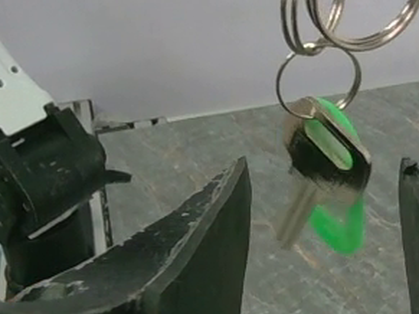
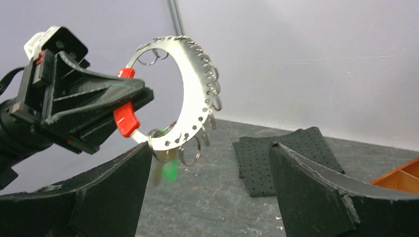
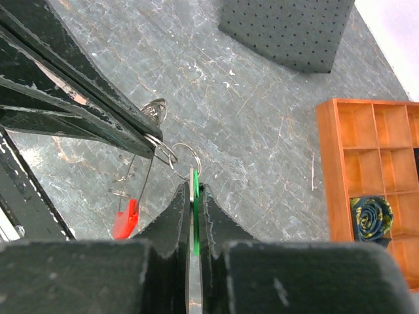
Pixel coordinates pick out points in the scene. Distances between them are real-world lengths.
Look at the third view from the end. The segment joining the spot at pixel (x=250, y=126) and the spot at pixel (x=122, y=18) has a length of 8.1 inches.
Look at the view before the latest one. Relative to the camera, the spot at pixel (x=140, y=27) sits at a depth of 31.5 inches.
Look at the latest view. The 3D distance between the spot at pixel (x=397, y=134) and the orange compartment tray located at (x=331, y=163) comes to 6.9 inches.
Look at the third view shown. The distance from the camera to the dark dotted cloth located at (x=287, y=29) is 20.3 inches.
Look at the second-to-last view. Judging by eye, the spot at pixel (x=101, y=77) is 8.3 inches from the camera.
